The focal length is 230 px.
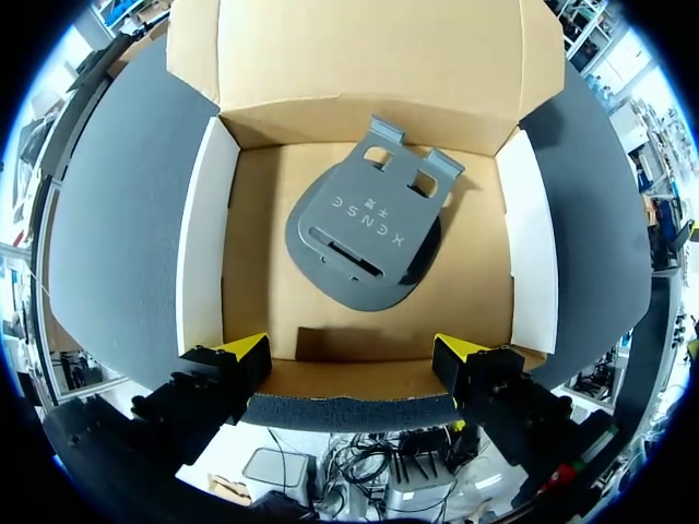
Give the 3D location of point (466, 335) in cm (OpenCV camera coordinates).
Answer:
(6.8, 4.7, 11.9)

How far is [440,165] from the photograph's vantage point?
0.11 m

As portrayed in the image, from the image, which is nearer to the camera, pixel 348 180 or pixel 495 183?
pixel 348 180

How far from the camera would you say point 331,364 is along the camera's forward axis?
114 mm

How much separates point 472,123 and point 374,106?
6.3cm

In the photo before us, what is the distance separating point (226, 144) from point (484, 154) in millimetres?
175

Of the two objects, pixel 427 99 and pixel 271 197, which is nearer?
pixel 427 99

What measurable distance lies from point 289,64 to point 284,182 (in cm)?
7.1

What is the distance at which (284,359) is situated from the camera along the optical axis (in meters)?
0.12

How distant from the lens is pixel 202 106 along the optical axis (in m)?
0.15

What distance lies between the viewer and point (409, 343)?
117mm

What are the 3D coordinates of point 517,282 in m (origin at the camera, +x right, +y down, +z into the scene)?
(0.105, 0.017, 0.118)

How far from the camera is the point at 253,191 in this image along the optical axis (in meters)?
0.13

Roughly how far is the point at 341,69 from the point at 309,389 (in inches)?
5.97

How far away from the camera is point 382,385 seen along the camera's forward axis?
0.09 m

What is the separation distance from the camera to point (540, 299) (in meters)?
0.10
